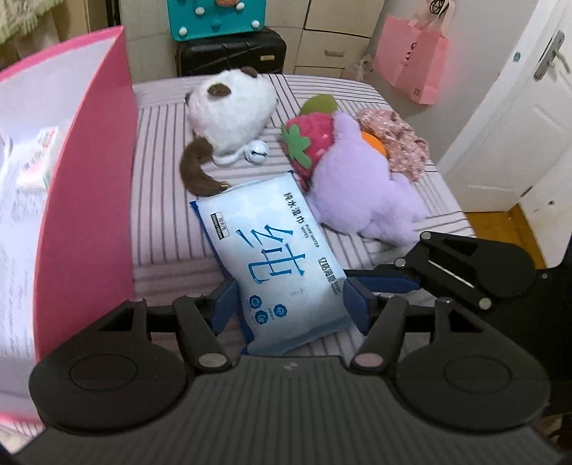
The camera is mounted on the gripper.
Farther one, the point at (157, 66) or the point at (422, 159)?
The point at (157, 66)
Give me the depth of the point at (375, 83). Measure in inches.
39.9 in
which one is more distant the point at (260, 281) or the point at (412, 402)
The point at (260, 281)
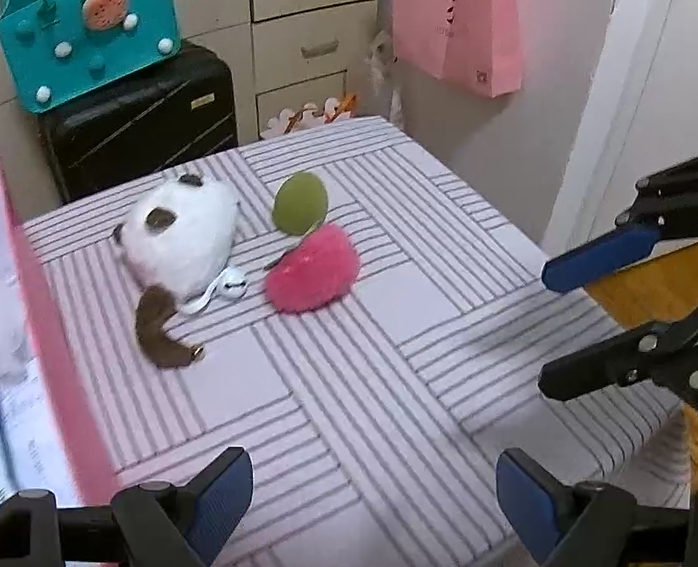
Farther one, the point at (156, 336) or the point at (142, 514)?
The point at (156, 336)
Give me the depth of the point at (383, 338). Measure in inches.
13.7 in
which one is more distant the point at (673, 268) or the point at (485, 483)
The point at (673, 268)
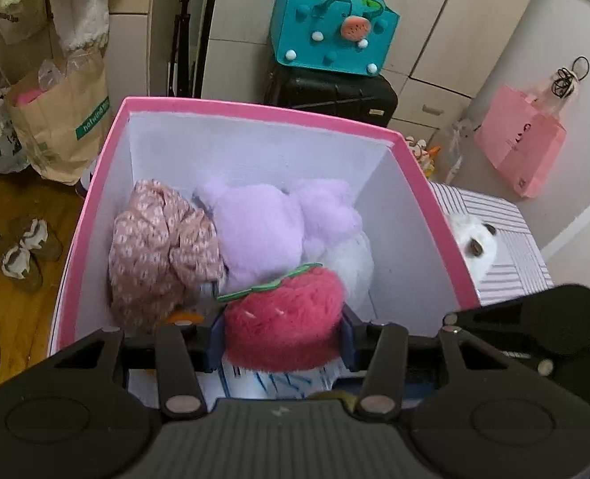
Farther one, the point at (127, 19) or the point at (344, 278)?
The point at (127, 19)
Give me the depth of the point at (277, 162). Measure in inches.
9.6 in
which one is more distant the point at (349, 434) or the point at (136, 131)
The point at (136, 131)
